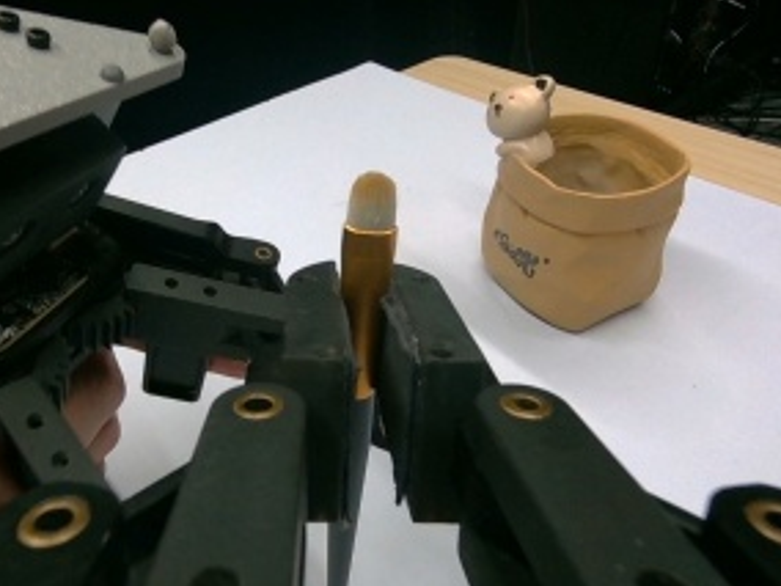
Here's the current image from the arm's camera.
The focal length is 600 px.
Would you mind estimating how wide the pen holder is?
7.3 cm
